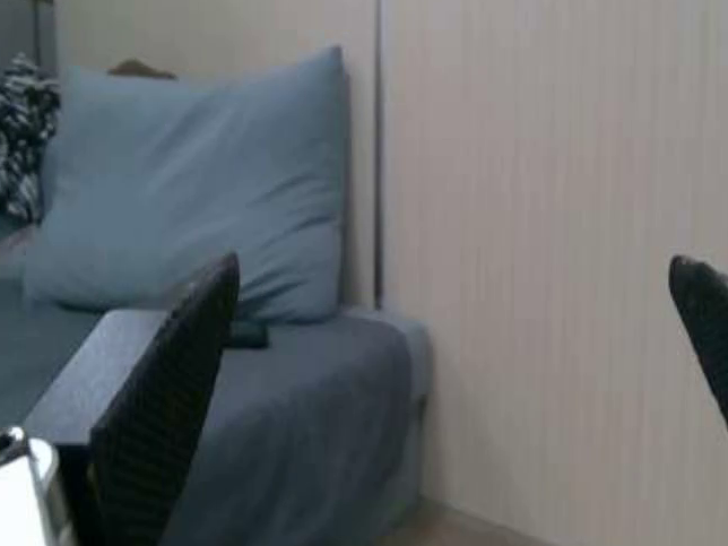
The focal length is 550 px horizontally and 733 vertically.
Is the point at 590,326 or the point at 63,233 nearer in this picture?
the point at 590,326

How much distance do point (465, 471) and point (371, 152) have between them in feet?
1.636

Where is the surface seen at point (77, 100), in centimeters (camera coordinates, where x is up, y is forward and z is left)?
(27.3, 119.4, 59.5)

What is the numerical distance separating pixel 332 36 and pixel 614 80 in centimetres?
56.2

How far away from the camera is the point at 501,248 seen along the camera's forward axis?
37.22 inches

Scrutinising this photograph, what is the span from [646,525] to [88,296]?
1.024 meters

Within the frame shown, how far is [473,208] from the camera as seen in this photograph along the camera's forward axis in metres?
0.970

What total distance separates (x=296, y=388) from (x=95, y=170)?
0.646 meters

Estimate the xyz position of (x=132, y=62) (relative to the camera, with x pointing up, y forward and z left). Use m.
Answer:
(0.393, 1.401, 0.568)

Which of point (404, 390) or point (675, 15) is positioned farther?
point (404, 390)

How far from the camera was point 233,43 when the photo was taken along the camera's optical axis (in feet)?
4.224

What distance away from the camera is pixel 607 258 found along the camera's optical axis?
0.839 m

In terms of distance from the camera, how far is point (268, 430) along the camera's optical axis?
2.314 ft

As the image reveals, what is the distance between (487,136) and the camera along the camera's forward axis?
0.940 metres

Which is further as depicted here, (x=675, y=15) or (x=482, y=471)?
(x=482, y=471)

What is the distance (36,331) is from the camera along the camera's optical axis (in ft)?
3.166

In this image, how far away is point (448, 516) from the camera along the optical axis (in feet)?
3.448

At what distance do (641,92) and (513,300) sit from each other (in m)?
0.325

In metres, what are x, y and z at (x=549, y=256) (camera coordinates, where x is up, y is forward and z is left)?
(0.021, 0.894, -0.313)

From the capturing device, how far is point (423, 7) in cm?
98.9

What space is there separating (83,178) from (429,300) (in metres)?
0.720
